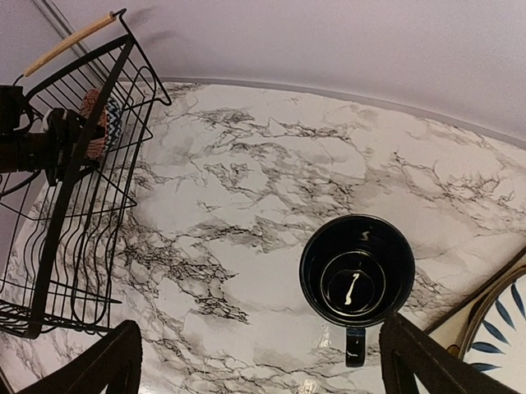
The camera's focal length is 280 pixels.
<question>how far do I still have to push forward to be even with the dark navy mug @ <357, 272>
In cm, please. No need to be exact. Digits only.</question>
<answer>15</answer>
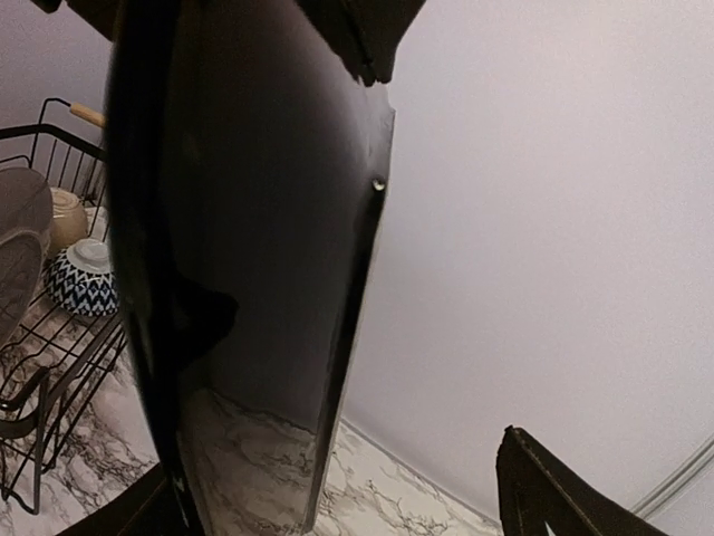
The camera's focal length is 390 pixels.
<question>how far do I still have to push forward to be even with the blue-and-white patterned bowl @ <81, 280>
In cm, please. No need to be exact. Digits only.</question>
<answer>26</answer>
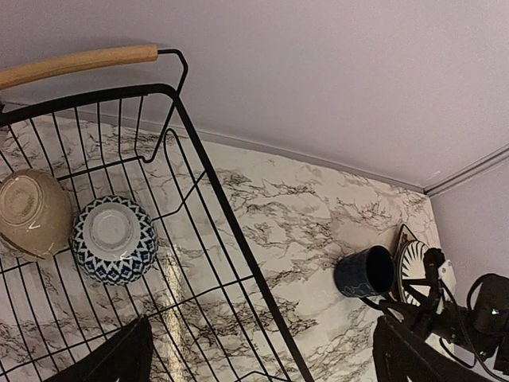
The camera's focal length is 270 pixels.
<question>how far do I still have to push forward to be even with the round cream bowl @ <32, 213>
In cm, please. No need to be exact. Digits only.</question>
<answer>13</answer>
